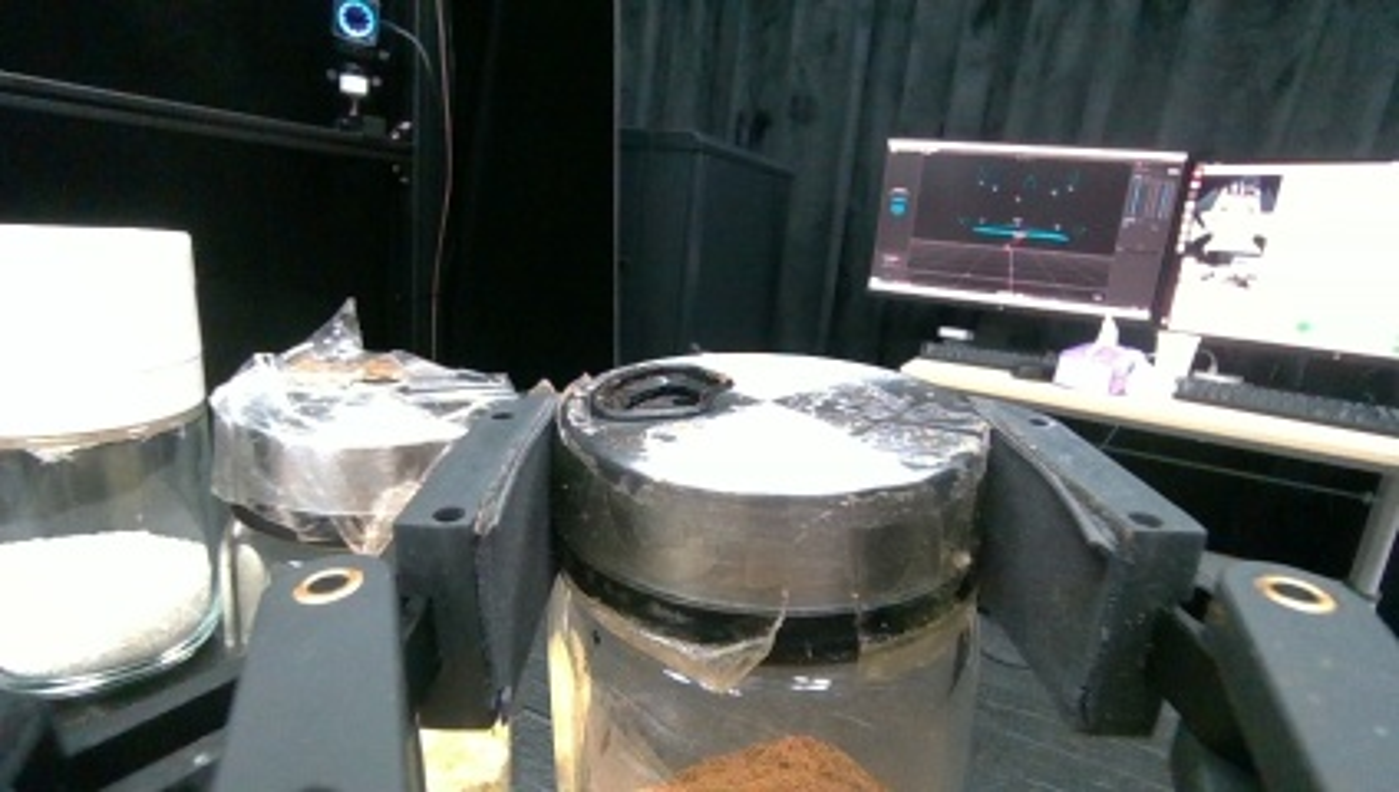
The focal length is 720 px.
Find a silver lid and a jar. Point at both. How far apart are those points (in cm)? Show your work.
Silver lid: pixel (770, 473), depth ≈ 7.1 cm
Jar: pixel (110, 602), depth ≈ 19.6 cm
Gap across the image ≈ 17.6 cm
Depth gap = 19.6 − 7.1 = 12.5 cm
Total distance = √(gap across the image² + depth gap²) = √(17.6² + 12.5²) = 21.6 cm
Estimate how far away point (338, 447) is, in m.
0.12
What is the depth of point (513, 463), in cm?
7.8
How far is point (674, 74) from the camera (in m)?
2.14
